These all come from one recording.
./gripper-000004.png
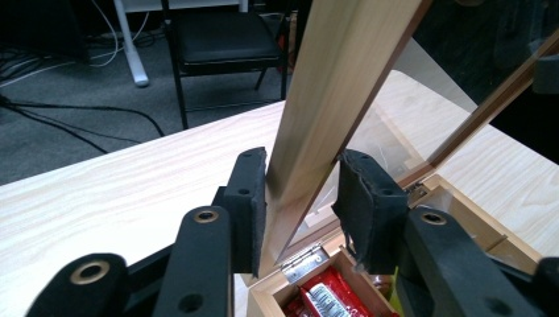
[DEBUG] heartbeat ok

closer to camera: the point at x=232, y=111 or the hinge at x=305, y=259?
the hinge at x=305, y=259
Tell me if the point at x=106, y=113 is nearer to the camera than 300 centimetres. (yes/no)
yes
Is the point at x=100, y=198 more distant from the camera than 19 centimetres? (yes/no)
yes
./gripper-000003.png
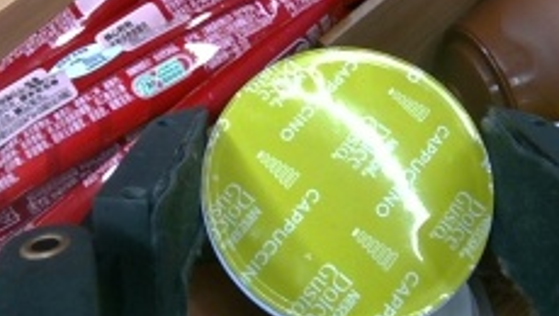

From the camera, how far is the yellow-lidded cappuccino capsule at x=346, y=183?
7.9 centimetres
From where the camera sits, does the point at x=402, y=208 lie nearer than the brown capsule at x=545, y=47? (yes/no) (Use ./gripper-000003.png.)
yes
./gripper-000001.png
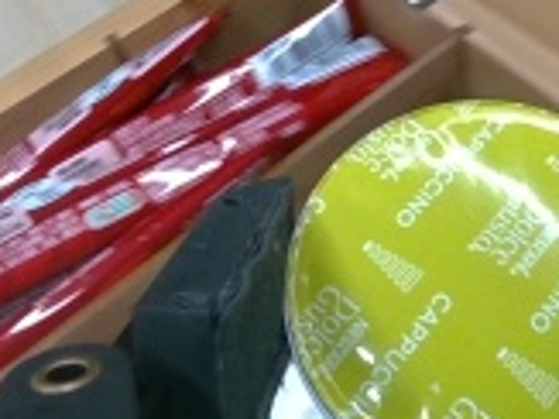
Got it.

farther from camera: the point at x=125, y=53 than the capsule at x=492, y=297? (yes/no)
yes
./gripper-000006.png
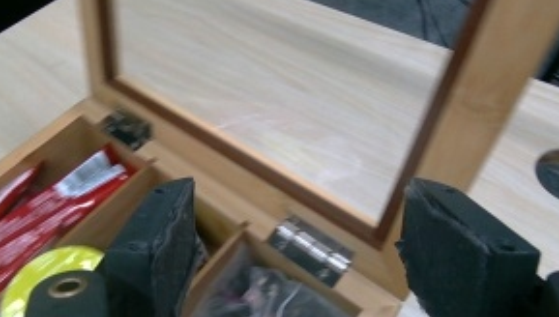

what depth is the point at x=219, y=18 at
44.9 centimetres
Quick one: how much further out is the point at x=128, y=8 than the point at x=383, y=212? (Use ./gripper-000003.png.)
5.1 centimetres
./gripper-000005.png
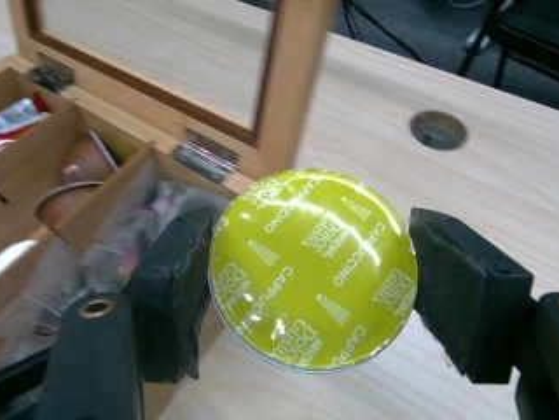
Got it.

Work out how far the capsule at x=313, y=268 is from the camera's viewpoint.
8.0 centimetres
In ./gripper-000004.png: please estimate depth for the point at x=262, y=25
120.8 centimetres
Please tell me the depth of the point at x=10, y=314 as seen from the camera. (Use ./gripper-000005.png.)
17.8 centimetres
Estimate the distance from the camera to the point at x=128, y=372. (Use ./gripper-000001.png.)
6.5 centimetres
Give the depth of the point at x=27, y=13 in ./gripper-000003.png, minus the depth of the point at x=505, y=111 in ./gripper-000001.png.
5.1 centimetres
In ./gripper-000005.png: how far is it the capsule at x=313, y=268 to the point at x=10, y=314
17.0 centimetres
